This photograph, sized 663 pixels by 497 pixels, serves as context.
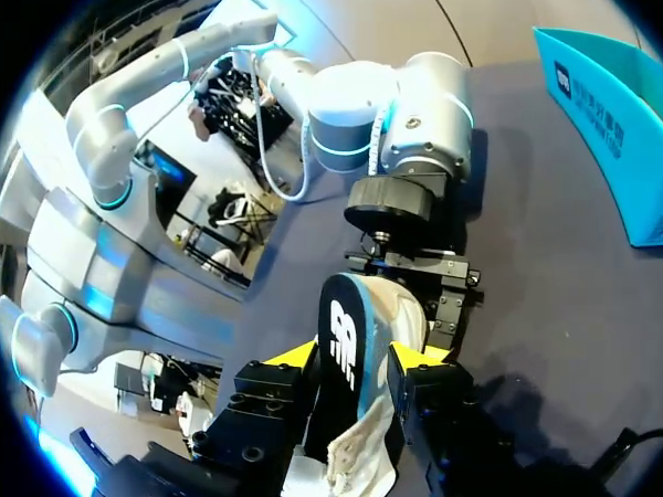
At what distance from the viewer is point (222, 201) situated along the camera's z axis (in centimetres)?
219.8

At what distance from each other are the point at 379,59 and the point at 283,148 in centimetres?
101.1

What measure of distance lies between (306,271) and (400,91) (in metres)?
0.30

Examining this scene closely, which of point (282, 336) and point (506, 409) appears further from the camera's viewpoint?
point (282, 336)

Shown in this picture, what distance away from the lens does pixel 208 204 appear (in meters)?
2.62

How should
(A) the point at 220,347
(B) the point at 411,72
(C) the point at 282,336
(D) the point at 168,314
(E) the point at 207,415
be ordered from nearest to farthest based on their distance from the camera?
(B) the point at 411,72
(C) the point at 282,336
(D) the point at 168,314
(A) the point at 220,347
(E) the point at 207,415

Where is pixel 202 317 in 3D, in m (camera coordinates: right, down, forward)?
(-0.428, 0.219, 0.657)

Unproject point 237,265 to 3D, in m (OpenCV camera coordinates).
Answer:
(-0.722, 0.124, 1.668)

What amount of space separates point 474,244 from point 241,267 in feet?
5.62

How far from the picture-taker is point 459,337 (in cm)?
18.6

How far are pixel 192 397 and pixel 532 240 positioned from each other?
2.65 meters

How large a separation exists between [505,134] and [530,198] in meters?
0.14

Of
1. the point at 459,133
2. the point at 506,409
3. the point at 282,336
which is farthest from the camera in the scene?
the point at 282,336

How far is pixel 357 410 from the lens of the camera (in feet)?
0.39

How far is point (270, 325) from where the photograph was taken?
0.38 meters

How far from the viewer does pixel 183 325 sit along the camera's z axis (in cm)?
60.6

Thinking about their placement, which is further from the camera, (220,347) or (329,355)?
(220,347)

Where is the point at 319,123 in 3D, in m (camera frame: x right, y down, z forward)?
(-0.017, -0.155, 0.258)

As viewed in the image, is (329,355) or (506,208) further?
(506,208)

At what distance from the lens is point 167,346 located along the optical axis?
58.8 cm

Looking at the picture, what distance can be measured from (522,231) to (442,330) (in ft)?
0.48

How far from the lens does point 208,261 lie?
1.21 m

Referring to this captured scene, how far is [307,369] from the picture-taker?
0.307 feet
